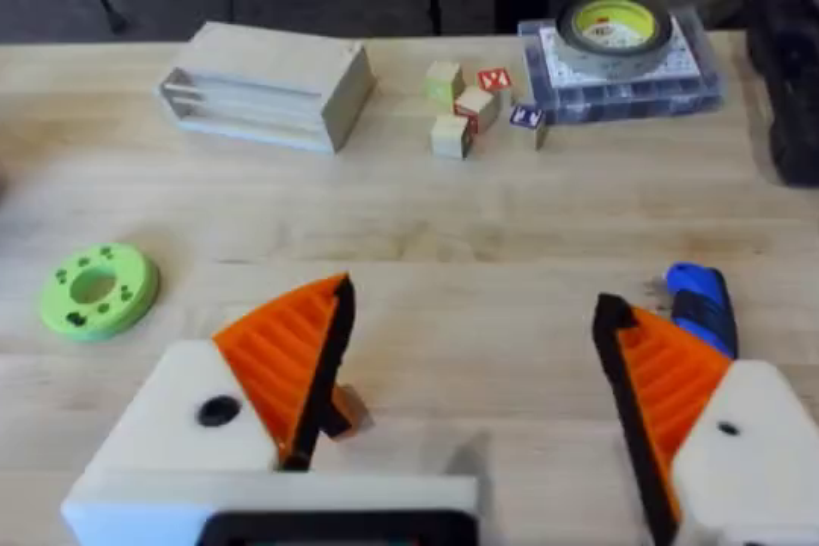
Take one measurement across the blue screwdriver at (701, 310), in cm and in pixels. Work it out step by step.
Real span ~ 4.5 cm
Edge pixels: (670, 315), (732, 306)
Span in the image = sqrt((732 - 670)**2 + (315 - 306)**2) = 63 px
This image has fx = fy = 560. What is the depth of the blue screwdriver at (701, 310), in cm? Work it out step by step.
Distance from the camera = focal length * real span / span in the image = 560 * 4.5 / 63 = 40.0 cm
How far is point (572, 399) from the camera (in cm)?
41.5
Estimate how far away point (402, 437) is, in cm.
40.6
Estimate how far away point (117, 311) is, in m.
0.449
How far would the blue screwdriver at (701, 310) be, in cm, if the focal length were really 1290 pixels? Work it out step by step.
Distance from the camera = focal length * real span / span in the image = 1290 * 4.5 / 63 = 92.1 cm
